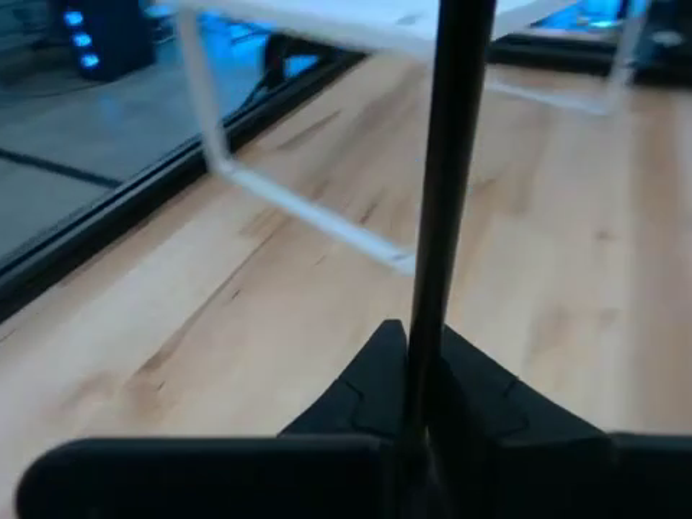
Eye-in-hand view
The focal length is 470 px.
Q: Is pixel (x=100, y=427) nearer the camera than pixel (x=548, y=232) is? Return a boolean.
A: True
Q: Given 70 in, is pixel (x=62, y=77) nearer the camera than that? Return a boolean.
A: False
Q: closest to cam between pixel (x=189, y=54) and pixel (x=476, y=72)?
A: Pixel (x=476, y=72).
Q: Camera-to-pixel (x=505, y=316) range (inches)?
A: 9.9 in.
Q: Determine whether pixel (x=26, y=147) is positioned at a distance of less than 180 in from the camera. Return a boolean.
A: True
